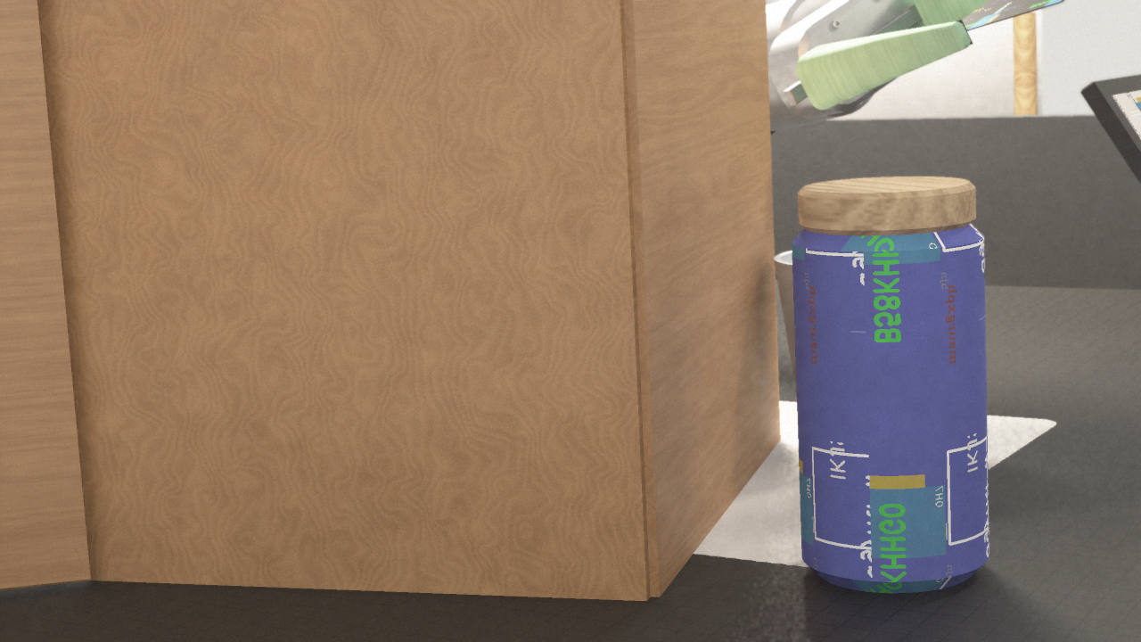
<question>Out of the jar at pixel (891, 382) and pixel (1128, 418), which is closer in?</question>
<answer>the jar at pixel (891, 382)</answer>
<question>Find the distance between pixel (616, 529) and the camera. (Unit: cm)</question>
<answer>69.8 cm</answer>
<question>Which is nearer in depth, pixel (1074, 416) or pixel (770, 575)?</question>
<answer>pixel (770, 575)</answer>
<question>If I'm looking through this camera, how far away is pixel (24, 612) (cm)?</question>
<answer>72.6 cm</answer>
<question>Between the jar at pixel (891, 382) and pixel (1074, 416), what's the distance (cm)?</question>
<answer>32.4 cm</answer>
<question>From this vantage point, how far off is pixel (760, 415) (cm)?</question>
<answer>89.7 cm</answer>
